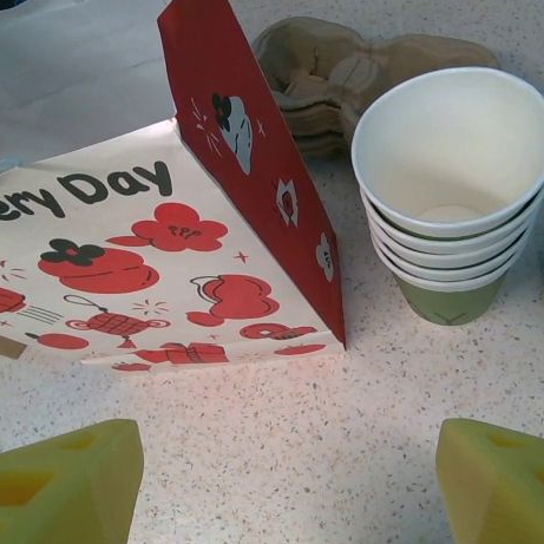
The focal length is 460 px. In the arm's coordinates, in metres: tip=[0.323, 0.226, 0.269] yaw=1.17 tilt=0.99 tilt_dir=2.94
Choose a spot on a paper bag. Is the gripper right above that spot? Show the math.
Paper bag: pixel (170, 242)
Going straight down, the gripper lands at: (399, 498)
Offset right in the image ≈ -0.071 m
Offset up in the image ≈ 0.097 m
Image right, in the arm's axes = (cos(yaw), sin(yaw)) = (cos(1.17), sin(1.17)) = (0.390, 0.921)
Image up, in the arm's axes = (-sin(yaw), cos(yaw)) = (-0.921, 0.390)
Move = offset right * image right + offset up * image up = -0.071 * (0.390, 0.921) + 0.097 * (-0.921, 0.390) = (-0.117, -0.028) m
New position = tip + move = (0.323, 0.226) + (-0.117, -0.028) = (0.206, 0.198) m
Distance to move = sqrt((-0.117)^2 + (-0.028)^2) = 0.120 m
Lined up (within 0.02 m)? 0.120 >= 0.02, so no
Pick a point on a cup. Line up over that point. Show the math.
Cup: pixel (453, 148)
Going straight down, the gripper lands at: (399, 498)
Offset right in the image ≈ 0.063 m
Offset up in the image ≈ 0.166 m
Image right, in the arm's axes = (cos(yaw), sin(yaw)) = (cos(1.17), sin(1.17)) = (0.390, 0.921)
Image up, in the arm's axes = (-sin(yaw), cos(yaw)) = (-0.921, 0.390)
Move = offset right * image right + offset up * image up = 0.063 * (0.390, 0.921) + 0.166 * (-0.921, 0.390) = (-0.128, 0.123) m
New position = tip + move = (0.323, 0.226) + (-0.128, 0.123) = (0.195, 0.349) m
Distance to move = sqrt((-0.128)^2 + 0.123^2) = 0.178 m
Lined up before moving (within 0.02 m)? 0.178 >= 0.02, so no
